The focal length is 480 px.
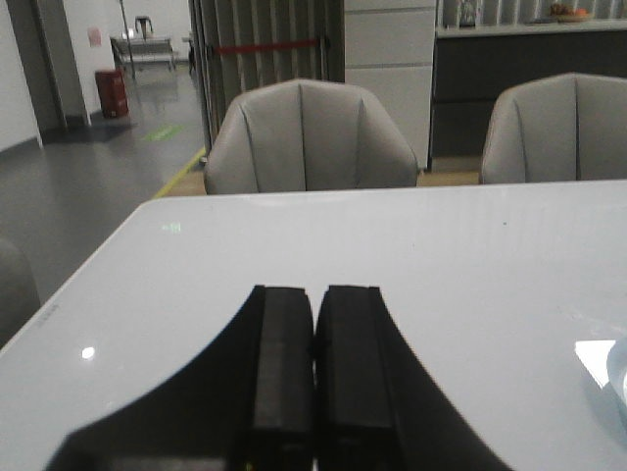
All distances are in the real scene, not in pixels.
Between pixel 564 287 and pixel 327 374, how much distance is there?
568 mm

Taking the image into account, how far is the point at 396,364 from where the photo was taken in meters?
0.085

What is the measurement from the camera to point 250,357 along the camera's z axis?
0.086 meters

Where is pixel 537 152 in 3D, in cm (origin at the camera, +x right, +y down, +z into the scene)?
(48.0, -13.1, 104.2)

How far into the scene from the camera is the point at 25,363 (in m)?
0.483

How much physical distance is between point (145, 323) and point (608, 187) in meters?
0.811

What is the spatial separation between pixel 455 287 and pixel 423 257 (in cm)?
8.6

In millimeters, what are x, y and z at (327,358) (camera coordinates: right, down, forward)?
(2, 26, 86)

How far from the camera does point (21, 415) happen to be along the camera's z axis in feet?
1.363

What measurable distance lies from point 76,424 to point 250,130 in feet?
2.636

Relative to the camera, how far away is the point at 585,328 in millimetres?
492

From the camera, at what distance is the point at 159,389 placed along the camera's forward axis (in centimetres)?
7.5

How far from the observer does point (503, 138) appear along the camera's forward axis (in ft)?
3.337

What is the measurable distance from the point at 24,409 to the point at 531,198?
0.786 meters

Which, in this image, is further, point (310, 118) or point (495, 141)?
point (310, 118)

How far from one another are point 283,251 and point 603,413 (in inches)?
16.80

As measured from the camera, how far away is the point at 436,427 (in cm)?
7.1

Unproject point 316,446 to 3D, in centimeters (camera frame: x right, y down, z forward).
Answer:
(0.0, 3.7, 7.7)

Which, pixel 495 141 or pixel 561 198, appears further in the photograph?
pixel 495 141

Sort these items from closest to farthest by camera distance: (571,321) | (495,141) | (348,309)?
(348,309) → (571,321) → (495,141)

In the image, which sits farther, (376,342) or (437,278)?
(437,278)

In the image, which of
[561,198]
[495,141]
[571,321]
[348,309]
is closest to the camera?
[348,309]

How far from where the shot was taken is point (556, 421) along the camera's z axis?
1.249 feet
